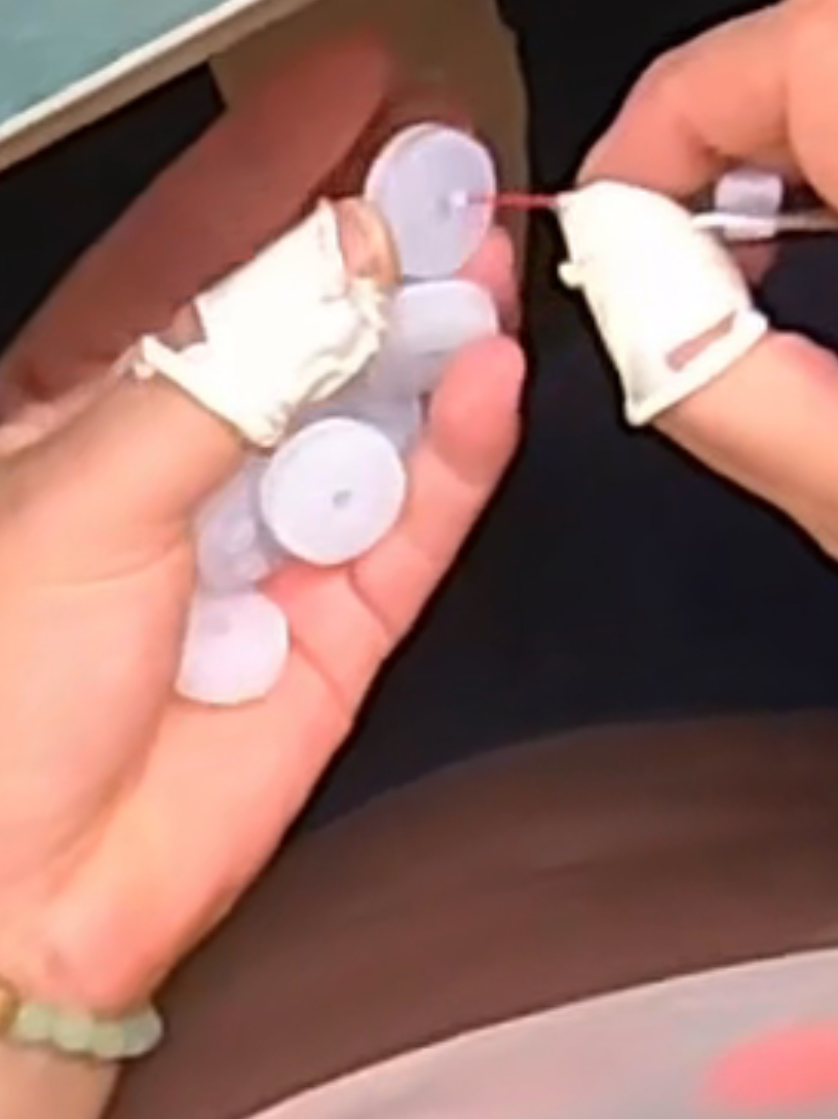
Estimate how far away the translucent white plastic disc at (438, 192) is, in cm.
31.1
